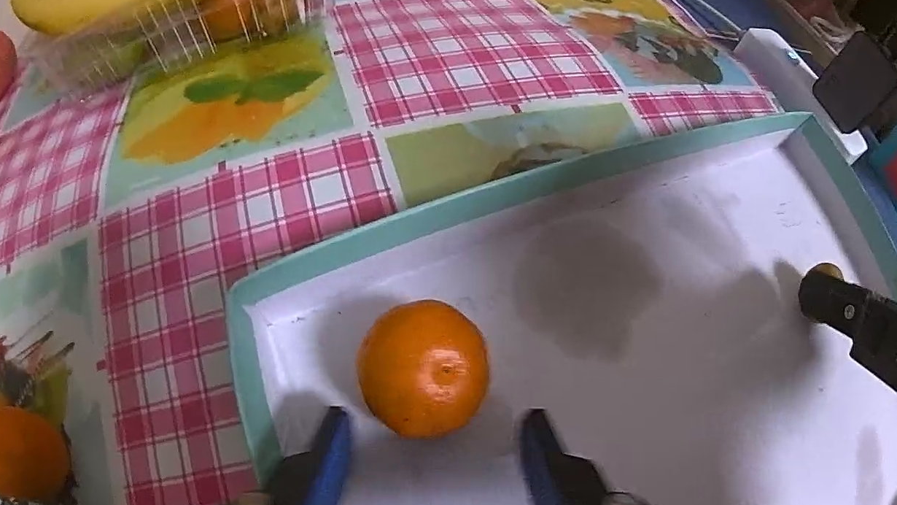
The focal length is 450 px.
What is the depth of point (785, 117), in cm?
16.5
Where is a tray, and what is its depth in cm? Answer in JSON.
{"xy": [643, 181], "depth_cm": 16.5}
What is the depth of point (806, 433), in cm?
13.5
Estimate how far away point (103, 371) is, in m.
0.14
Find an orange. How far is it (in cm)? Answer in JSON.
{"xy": [424, 368], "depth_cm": 10.9}
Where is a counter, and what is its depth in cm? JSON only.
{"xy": [461, 28], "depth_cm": 20.6}
